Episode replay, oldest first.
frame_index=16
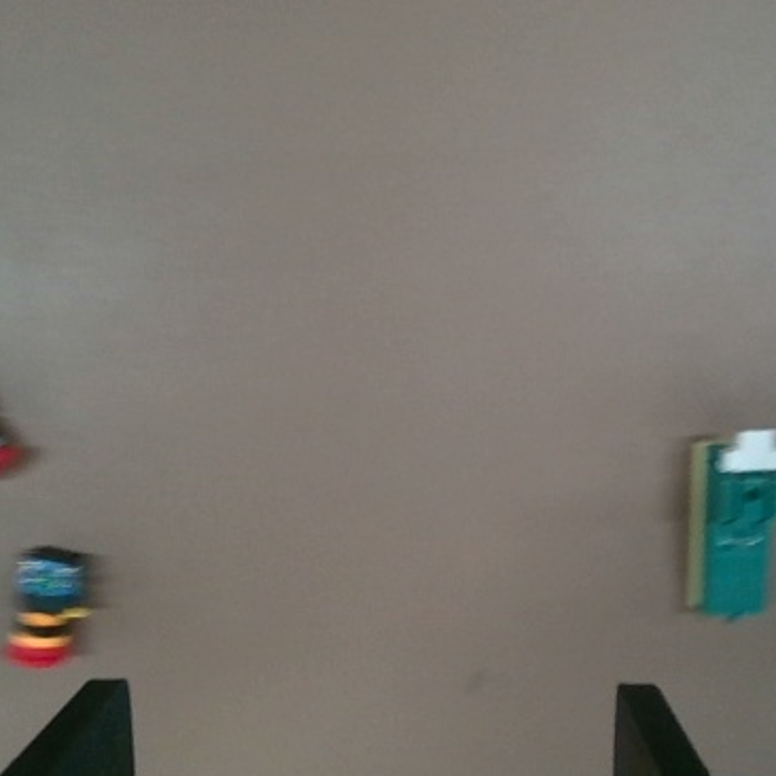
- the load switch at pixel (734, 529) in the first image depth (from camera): 55.9 centimeters
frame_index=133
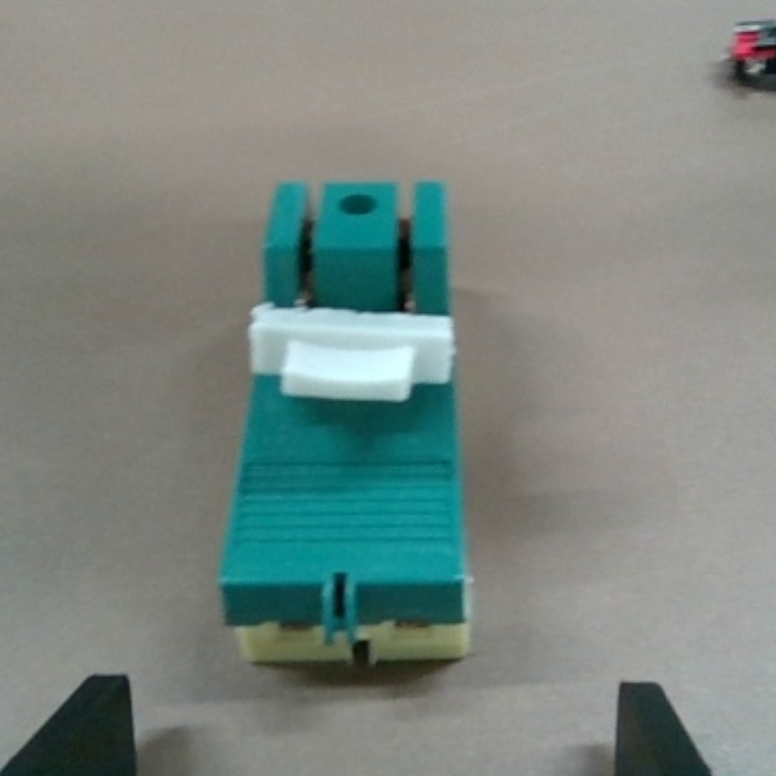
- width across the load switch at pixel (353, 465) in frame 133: 4.3 centimeters
